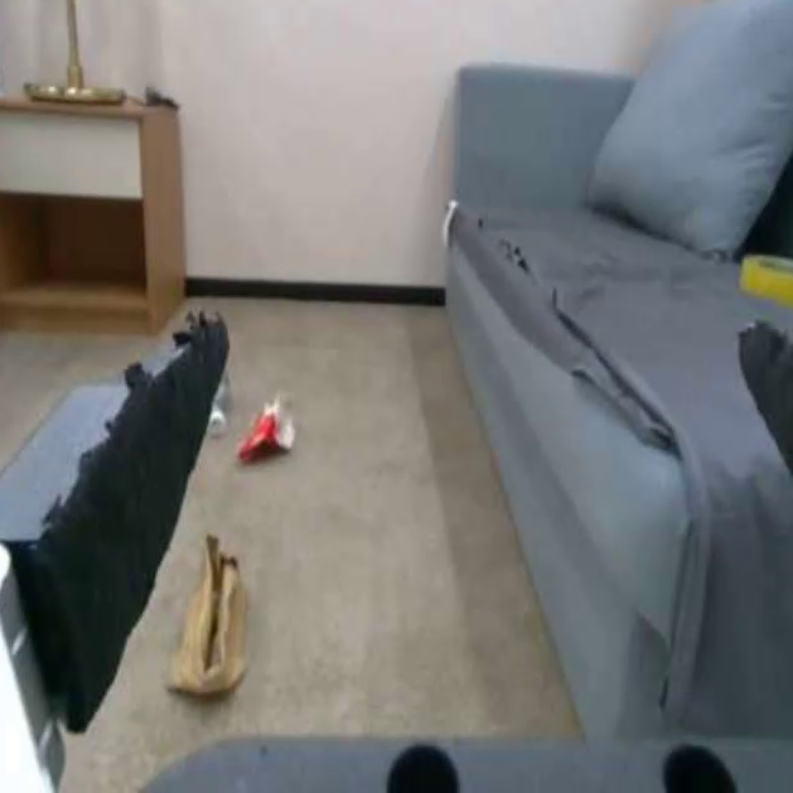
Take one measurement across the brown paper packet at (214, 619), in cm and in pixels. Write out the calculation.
Actual size ≈ 7.4 cm
Opposite edges: (187, 611), (245, 628)
Size in the image = √((245 − 187)² + (628 − 611)²) = 60 px
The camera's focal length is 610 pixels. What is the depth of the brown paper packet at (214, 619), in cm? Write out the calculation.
Distance from the camera = focal length × actual size ÷ size in the image = 610 × 7.4 ÷ 60 = 75.2 cm
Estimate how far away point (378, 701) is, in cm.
72.0
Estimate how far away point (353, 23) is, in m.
1.840
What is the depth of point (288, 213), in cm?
193.5
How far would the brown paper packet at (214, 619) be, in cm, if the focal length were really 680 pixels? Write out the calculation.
Distance from the camera = focal length × actual size ÷ size in the image = 680 × 7.4 ÷ 60 = 83.9 cm
